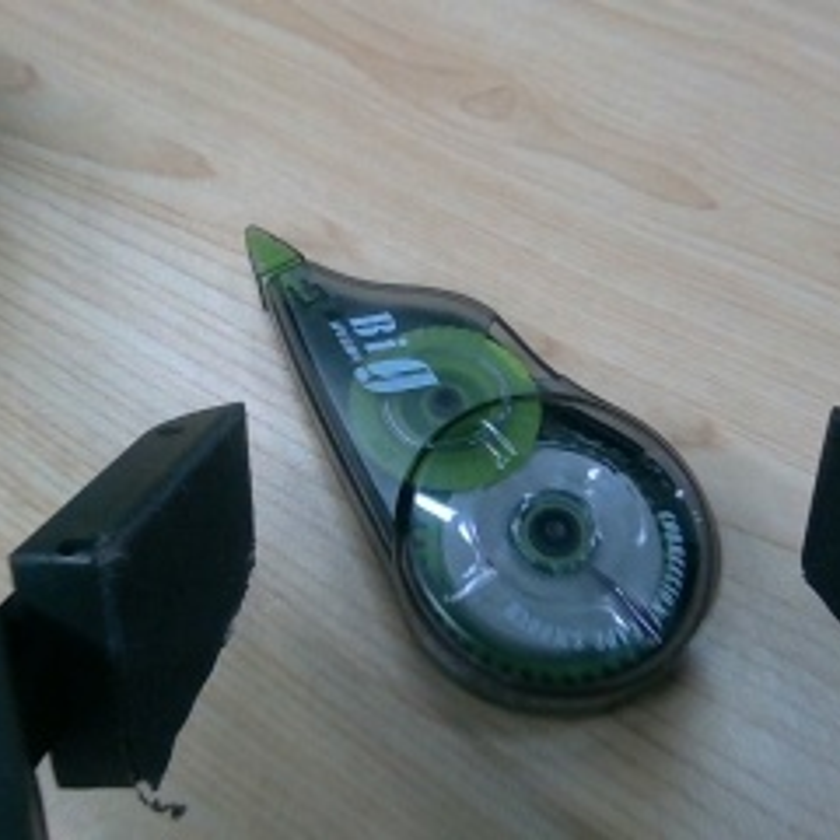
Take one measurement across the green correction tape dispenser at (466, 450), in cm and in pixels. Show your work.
Physical size: about 4.1 cm
Endpoints: (358, 500), (590, 394)
Size in the image = sqrt((590 - 358)^2 + (500 - 394)^2) = 255 px
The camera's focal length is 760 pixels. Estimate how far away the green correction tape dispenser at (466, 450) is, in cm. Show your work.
Depth = focal length * physical size / size in the image = 760 * 4.1 / 255 = 12.2 cm
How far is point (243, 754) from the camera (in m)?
0.106
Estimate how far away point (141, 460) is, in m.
0.080
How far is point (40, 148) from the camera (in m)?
0.162
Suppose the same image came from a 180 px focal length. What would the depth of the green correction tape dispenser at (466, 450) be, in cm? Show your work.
Depth = focal length * physical size / size in the image = 180 * 4.1 / 255 = 2.9 cm
